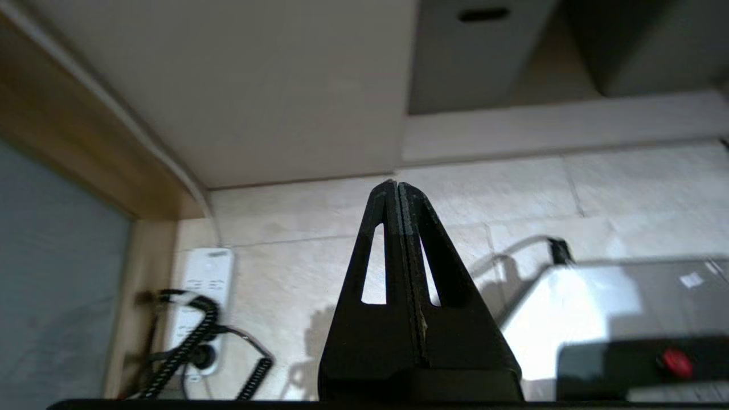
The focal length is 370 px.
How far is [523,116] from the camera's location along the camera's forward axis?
2.684ft

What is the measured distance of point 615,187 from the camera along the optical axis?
78.4 centimetres

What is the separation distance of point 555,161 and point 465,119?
0.220m

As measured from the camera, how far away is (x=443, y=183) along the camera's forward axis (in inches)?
31.50

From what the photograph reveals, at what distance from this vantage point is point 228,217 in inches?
30.80

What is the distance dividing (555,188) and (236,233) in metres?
0.687

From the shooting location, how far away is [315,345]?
2.236ft

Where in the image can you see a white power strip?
(208, 270)

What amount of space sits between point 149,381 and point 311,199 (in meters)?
0.436

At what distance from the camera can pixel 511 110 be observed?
2.707 ft

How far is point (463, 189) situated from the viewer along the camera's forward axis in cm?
79.3

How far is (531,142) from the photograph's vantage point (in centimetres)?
79.5

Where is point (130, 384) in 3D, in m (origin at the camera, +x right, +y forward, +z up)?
(-0.395, 0.602, -0.294)

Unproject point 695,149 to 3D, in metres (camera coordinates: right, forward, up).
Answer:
(0.738, 0.817, 0.132)

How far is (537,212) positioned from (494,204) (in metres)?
0.090
